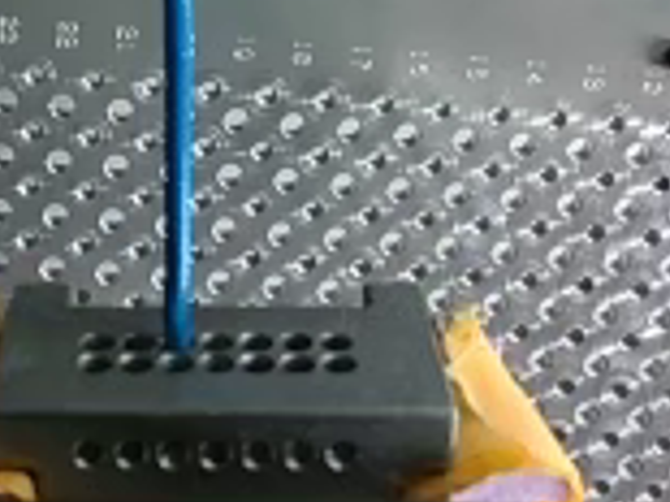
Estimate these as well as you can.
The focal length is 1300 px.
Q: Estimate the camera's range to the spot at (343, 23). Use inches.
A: Roughly 17 inches from the viewpoint.
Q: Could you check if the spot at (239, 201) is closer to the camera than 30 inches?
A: yep
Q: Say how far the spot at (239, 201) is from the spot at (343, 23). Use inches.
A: They're about 3 inches apart.
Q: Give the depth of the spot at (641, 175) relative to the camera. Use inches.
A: Looks like 18 inches.
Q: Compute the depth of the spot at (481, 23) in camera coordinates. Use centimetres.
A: Roughly 44 centimetres.
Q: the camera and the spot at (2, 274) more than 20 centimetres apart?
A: yep
